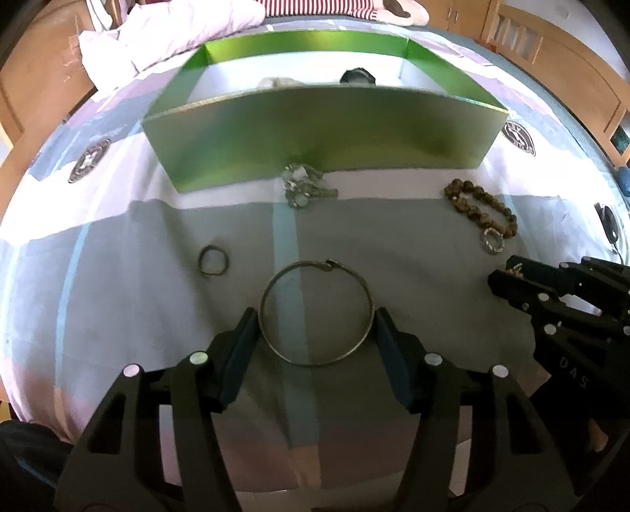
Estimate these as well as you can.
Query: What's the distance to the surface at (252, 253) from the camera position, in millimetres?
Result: 143 millimetres
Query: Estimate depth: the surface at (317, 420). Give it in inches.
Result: 3.9 inches
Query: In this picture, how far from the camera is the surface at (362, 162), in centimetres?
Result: 17.0 centimetres
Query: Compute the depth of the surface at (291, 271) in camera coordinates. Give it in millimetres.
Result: 138 millimetres
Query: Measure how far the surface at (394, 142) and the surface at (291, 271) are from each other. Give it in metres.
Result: 0.115 metres
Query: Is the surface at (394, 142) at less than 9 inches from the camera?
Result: yep
